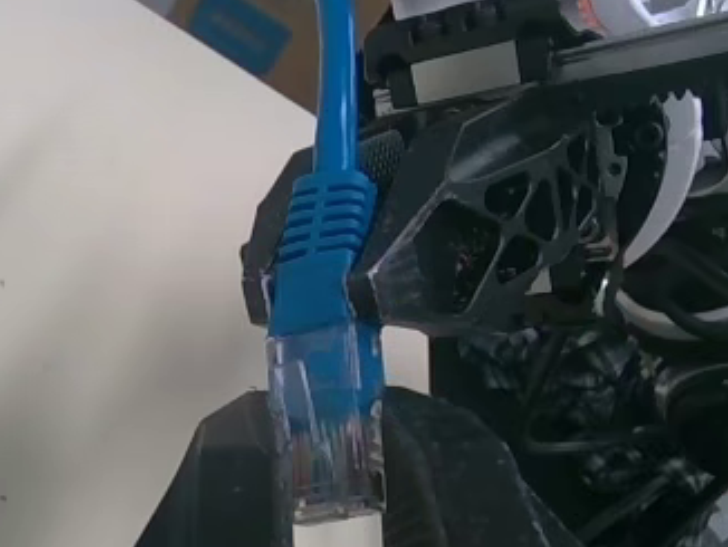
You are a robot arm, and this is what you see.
is the camera less than 4.3cm away from pixel (427,458)
Write 1 for yes and 0 for no. -> 0
Which of these is closer to the viewer: pixel (476,304) or pixel (405,85)? Reply in plain English. -> Of pixel (476,304) and pixel (405,85), the lower depth value goes to pixel (476,304).
Compare the depth of pixel (342,438) and pixel (668,159); which is closer to the camera? Reply in plain English. -> Between pixel (342,438) and pixel (668,159), the one that comes first in depth is pixel (342,438).
Could you tell me how far apart pixel (668,159) and pixel (521,536) really are? A rough figure will do. Reply in plain English. -> Going straight from pixel (668,159) to pixel (521,536) covers 13cm.
